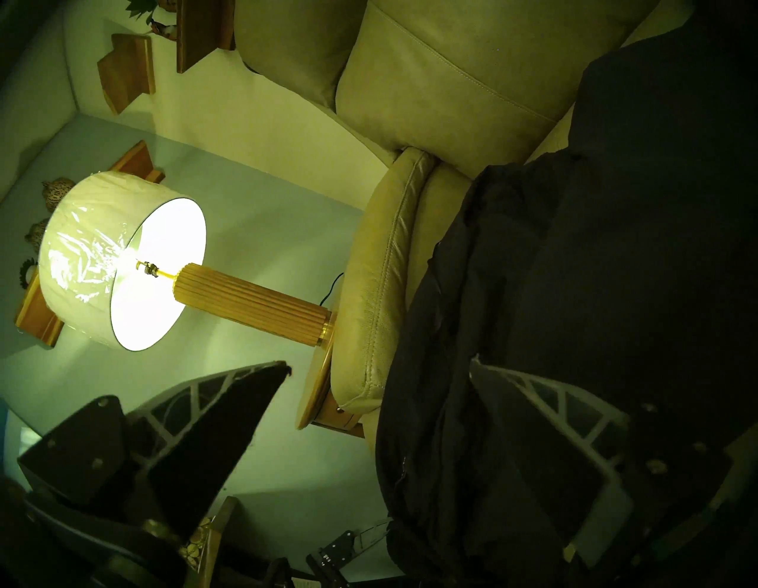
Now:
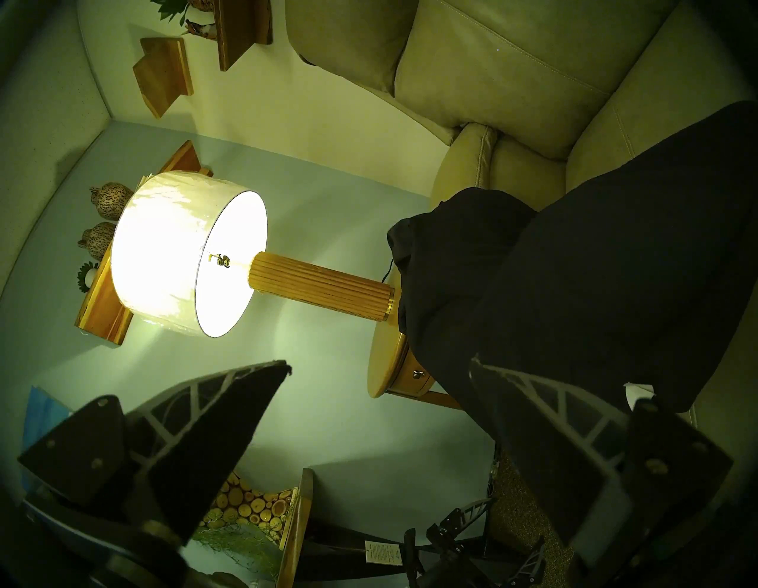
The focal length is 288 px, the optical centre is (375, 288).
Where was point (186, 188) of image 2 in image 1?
[116, 191]
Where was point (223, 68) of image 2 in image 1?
[179, 70]
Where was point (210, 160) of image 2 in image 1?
[164, 162]
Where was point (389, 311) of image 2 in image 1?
[323, 336]
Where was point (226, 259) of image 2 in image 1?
[154, 268]
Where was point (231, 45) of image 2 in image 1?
[190, 47]
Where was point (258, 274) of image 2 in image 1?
[184, 287]
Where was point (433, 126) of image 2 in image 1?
[375, 147]
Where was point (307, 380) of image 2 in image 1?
hidden
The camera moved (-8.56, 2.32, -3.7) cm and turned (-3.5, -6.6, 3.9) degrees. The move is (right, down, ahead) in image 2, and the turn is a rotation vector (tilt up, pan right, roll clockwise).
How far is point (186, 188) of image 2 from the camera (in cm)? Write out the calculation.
Same point in image 1: (116, 191)
Lens distortion: too large to triangulate
Depth by eye ≈ 68.3 cm
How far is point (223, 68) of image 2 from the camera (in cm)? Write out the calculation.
Same point in image 1: (179, 70)
Lens distortion: too large to triangulate
Depth by eye ≈ 84.8 cm
